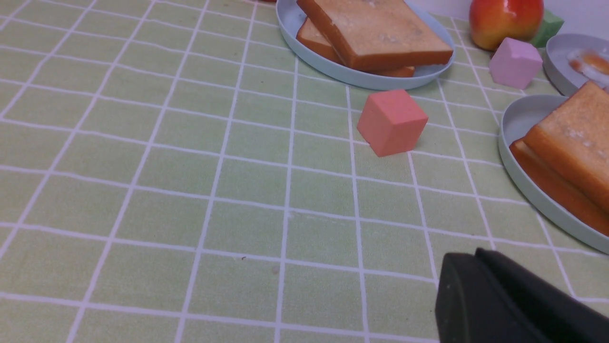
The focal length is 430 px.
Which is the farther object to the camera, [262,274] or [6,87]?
[6,87]

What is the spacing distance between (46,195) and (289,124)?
0.563 ft

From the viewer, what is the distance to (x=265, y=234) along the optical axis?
262 mm

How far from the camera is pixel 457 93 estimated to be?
0.424 metres

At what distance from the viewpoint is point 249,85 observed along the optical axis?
36.4cm

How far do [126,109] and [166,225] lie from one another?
0.110m

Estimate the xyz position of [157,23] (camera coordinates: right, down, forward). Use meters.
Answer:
(-0.139, -0.142, 0.400)

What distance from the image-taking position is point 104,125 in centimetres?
29.8

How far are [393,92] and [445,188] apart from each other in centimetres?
8.4

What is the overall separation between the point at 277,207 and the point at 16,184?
152 millimetres

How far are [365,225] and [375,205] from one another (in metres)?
0.021

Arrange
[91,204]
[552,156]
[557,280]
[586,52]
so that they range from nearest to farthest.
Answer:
[91,204] < [557,280] < [552,156] < [586,52]

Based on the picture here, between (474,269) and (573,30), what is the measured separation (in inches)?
23.33

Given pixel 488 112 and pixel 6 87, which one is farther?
pixel 488 112

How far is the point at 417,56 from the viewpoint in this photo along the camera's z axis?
15.63 inches

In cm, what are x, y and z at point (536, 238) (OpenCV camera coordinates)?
(16.2, 4.4, 30.7)

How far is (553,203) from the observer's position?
309 mm

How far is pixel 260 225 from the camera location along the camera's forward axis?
26.6 cm

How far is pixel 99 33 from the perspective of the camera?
0.371 metres

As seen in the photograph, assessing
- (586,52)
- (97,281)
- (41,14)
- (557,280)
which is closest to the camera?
(97,281)

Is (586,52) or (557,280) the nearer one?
(557,280)

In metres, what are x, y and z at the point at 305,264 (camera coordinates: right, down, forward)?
(-0.001, 0.051, 0.253)

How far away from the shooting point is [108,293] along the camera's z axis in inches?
8.56
